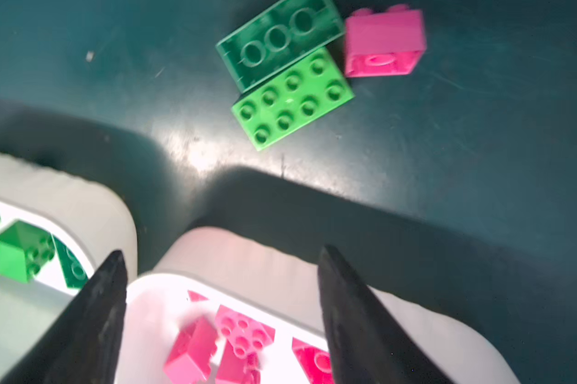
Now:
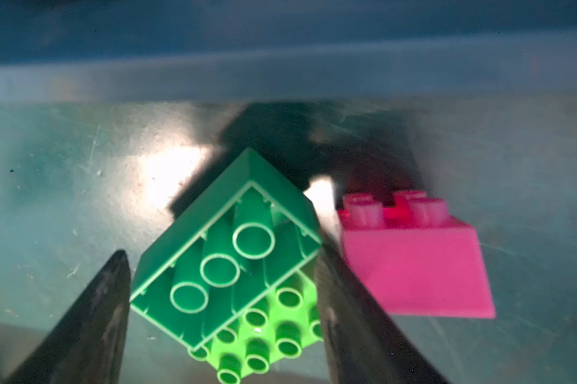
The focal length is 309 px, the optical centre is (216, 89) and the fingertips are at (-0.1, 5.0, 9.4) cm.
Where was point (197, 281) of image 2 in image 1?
[260, 43]
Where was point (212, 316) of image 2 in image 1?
[263, 70]
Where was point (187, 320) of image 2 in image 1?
[247, 70]
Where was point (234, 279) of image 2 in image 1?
[283, 47]
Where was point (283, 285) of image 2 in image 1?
[314, 58]
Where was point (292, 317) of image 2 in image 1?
[314, 89]
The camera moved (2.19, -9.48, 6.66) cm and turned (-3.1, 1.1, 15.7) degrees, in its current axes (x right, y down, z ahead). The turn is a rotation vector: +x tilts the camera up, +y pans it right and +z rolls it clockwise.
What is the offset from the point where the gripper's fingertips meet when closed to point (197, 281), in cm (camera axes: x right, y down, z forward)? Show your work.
Same point in image 1: (260, 43)
Lens distortion: small
With the camera's turn undone = (260, 43) rotated by (3.1, -1.1, -15.7) degrees = (238, 17)
Shift in y = 17 − 281 = -264 px
Pixels from centre = 17 − 89 = -72 px
Depth = (focal length × move down − pixels from centre × move ahead) ÷ shift = (309 × (-9.48) − (-72) × 6.66) ÷ (-264) = (-2929.32 − (-479.52)) ÷ (-264) = -2449.8 ÷ (-264) = 9.3 cm
Right of the camera ≈ -0.6 cm
Down from the camera ≈ 5.4 cm
Offset = (right, down, depth) − fingertips = (-0.6, 5.4, 9.3) − (-0.1, 5.0, 9.4) = (-0.5, 0.4, -0.1) cm
Is that point where the fingertips would close? yes
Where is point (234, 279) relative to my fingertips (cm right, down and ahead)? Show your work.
Same point in image 1: (283, 47)
Lens distortion: small
With the camera's turn undone = (283, 47) rotated by (3.1, -1.1, -15.7) degrees = (261, 14)
Shift in y = 14 − 279 = -265 px
Pixels from centre = 14 − 89 = -75 px
Depth = (focal length × move down − pixels from centre × move ahead) ÷ shift = (309 × (-9.48) − (-75) × 6.66) ÷ (-265) = (-2929.32 − (-499.5)) ÷ (-265) = -2429.82 ÷ (-265) = 9.2 cm
Right of the camera ≈ 0.6 cm
Down from the camera ≈ 5.3 cm
Offset = (right, down, depth) − fingertips = (0.6, 5.3, 9.2) − (-0.1, 5.0, 9.4) = (0.7, 0.3, -0.2) cm
Is that point where the fingertips would close? yes
